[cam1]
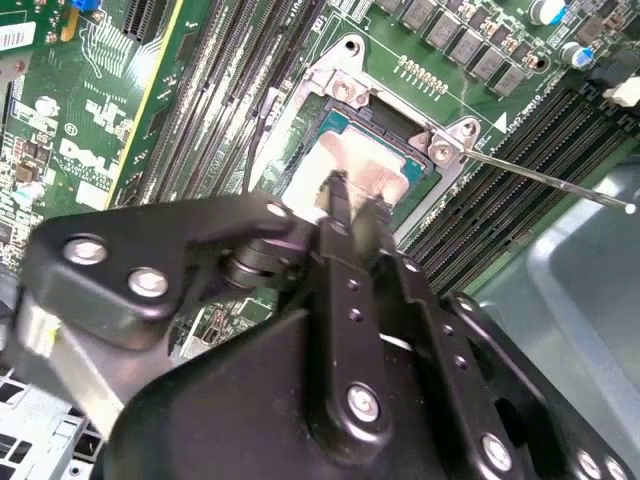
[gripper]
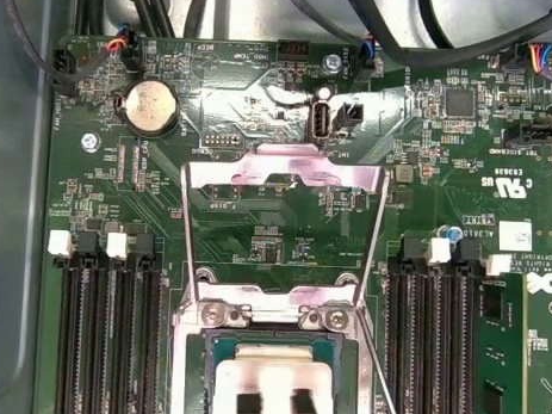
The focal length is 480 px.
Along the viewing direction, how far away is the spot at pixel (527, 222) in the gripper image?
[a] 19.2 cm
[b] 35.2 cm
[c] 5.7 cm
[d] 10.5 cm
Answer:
[a]
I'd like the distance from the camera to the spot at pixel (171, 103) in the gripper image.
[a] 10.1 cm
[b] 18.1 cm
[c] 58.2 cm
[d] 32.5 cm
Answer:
[b]
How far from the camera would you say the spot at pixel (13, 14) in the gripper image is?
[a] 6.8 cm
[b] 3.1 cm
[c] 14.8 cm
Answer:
[c]
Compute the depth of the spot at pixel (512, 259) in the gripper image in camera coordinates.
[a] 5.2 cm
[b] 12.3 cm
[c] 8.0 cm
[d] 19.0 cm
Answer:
[d]
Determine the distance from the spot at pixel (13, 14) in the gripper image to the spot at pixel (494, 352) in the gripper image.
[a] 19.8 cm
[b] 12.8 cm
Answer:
[a]
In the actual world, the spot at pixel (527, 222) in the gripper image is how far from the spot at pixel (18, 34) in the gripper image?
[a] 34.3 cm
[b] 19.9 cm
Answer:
[b]
